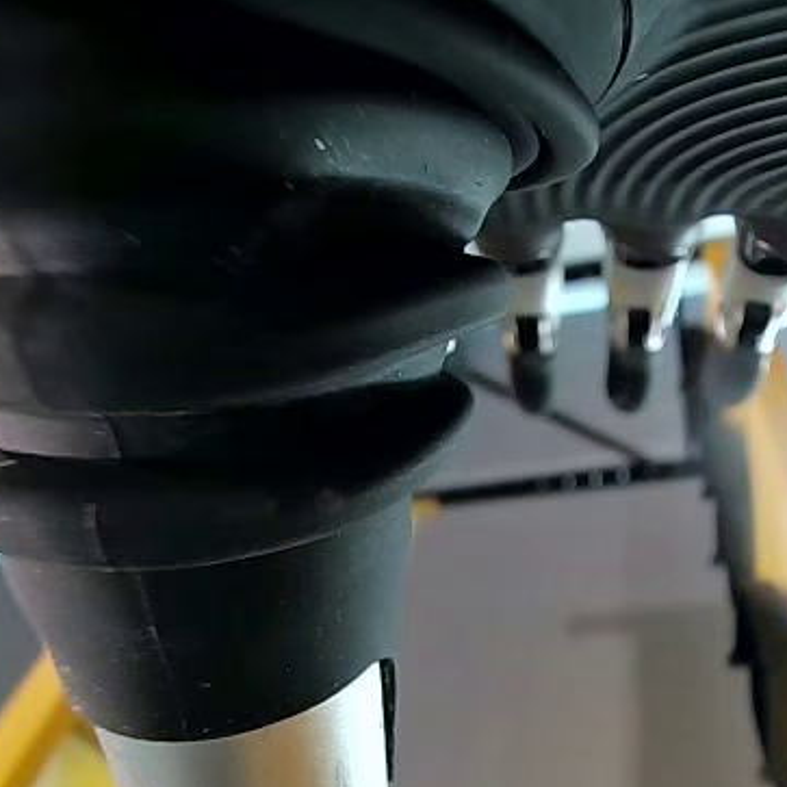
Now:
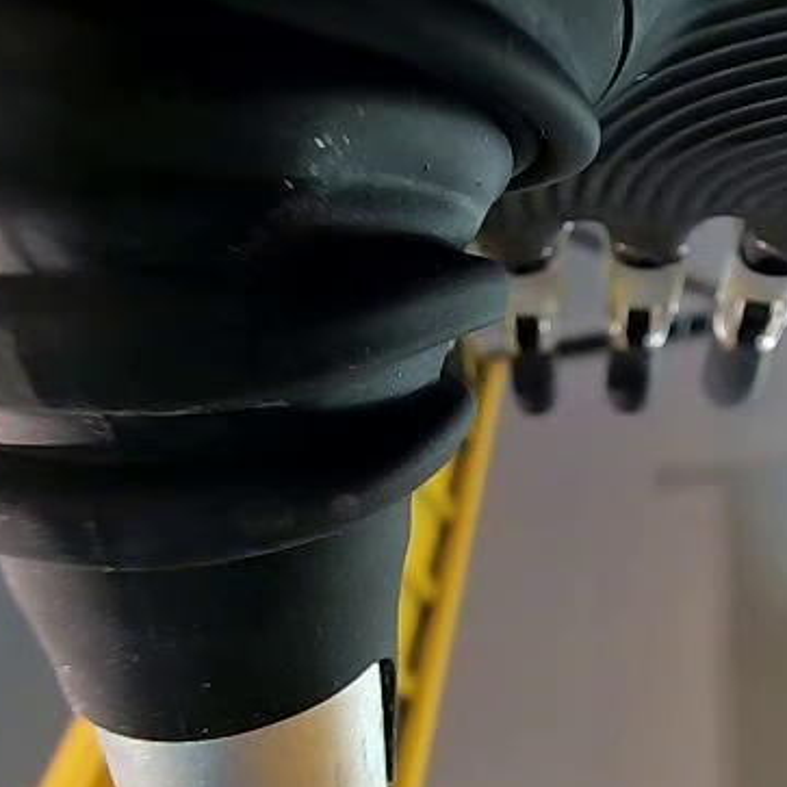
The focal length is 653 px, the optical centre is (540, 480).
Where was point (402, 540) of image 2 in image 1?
on the gripper
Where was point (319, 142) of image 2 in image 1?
on the gripper
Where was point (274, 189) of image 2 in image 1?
on the gripper
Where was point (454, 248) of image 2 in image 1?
on the gripper
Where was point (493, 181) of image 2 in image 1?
on the gripper
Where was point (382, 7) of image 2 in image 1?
on the gripper
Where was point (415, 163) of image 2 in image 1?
on the gripper
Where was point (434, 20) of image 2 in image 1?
on the gripper
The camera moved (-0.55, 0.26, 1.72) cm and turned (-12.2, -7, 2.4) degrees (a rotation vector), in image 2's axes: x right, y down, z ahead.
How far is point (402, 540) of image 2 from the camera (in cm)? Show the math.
In image 1: it moves with the camera, so can't triangulate
Depth ≈ 7.3 cm
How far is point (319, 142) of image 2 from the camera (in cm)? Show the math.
In image 1: it moves with the camera, so can't triangulate
Depth ≈ 4.7 cm
